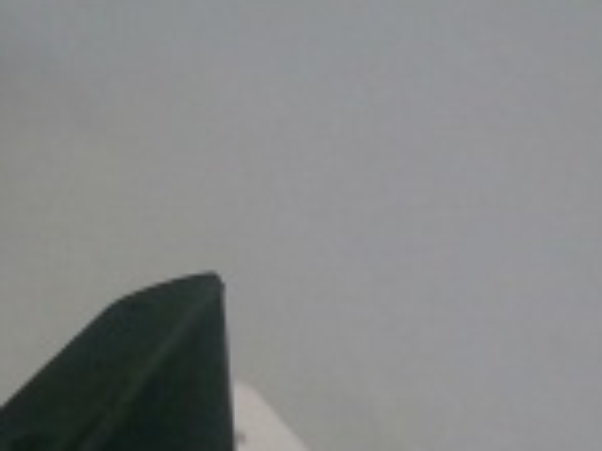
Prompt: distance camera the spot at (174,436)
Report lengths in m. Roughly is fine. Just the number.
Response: 0.08

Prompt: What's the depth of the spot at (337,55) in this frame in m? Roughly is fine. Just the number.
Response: 0.48

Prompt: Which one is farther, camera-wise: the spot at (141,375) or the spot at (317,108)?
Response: spot at (317,108)

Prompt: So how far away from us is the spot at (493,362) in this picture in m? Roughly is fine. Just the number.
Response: 0.30

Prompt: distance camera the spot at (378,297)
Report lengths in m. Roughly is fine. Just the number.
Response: 0.33

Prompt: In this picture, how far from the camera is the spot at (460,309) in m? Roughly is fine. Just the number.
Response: 0.32

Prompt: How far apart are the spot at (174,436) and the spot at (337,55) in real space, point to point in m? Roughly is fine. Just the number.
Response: 0.42

